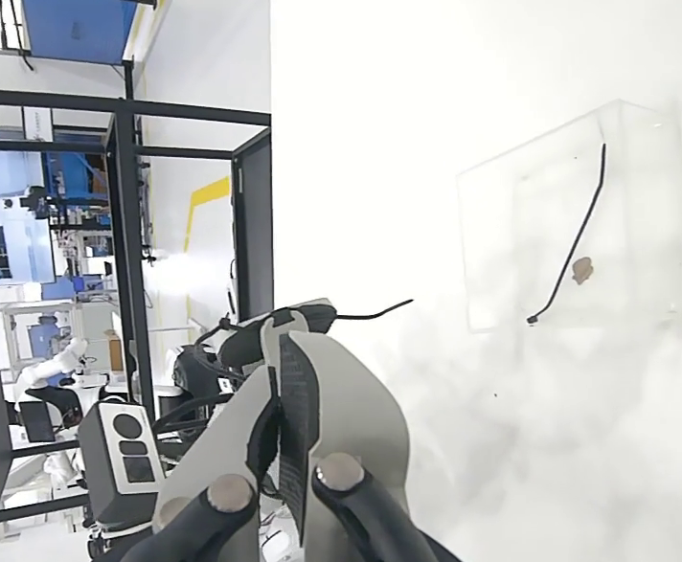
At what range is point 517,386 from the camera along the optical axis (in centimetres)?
29.9

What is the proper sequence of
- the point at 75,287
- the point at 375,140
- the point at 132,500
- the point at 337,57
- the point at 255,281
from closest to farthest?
the point at 132,500, the point at 375,140, the point at 337,57, the point at 255,281, the point at 75,287

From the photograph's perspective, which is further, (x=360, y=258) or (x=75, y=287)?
(x=75, y=287)

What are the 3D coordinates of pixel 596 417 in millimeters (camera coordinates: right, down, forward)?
(139, 75, 256)

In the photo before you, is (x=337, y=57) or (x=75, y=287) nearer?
(x=337, y=57)

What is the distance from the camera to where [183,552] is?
0.067 m

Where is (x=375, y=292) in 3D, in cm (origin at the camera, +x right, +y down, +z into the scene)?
(2.8, 1.2, 42.9)

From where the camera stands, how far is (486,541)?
0.321m

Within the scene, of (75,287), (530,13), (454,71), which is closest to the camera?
(530,13)

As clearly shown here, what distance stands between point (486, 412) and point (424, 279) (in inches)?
4.36

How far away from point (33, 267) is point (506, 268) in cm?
389.5

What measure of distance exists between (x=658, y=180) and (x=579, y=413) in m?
0.128

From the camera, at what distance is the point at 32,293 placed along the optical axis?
3329 mm

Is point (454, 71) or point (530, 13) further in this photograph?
point (454, 71)

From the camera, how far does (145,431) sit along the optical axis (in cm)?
26.8

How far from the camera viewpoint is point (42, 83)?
311.2 cm

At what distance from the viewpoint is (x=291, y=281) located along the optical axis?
0.583 metres

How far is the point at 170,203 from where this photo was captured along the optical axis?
338.4cm

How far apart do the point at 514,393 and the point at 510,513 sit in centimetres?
8.3

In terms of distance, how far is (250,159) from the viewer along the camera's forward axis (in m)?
1.131

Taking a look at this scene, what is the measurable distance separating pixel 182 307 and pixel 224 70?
167.8cm

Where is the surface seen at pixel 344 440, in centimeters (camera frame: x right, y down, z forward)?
(0.0, 3.2, 9.0)

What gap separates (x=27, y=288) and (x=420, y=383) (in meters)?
3.840
